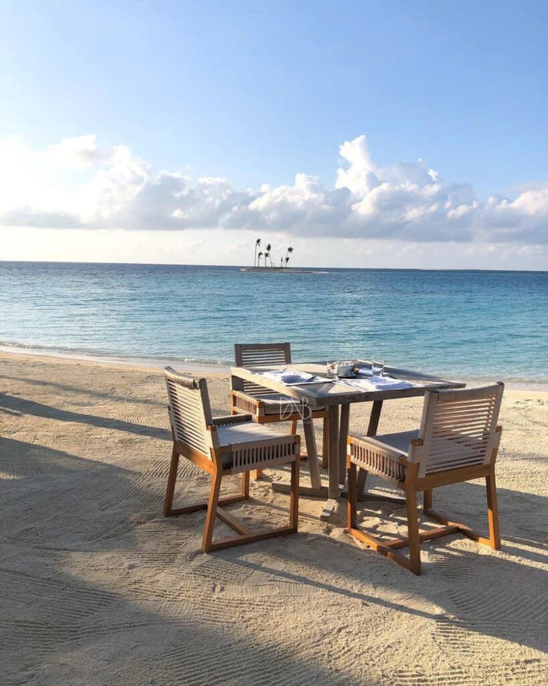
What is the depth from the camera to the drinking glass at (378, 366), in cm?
424.6
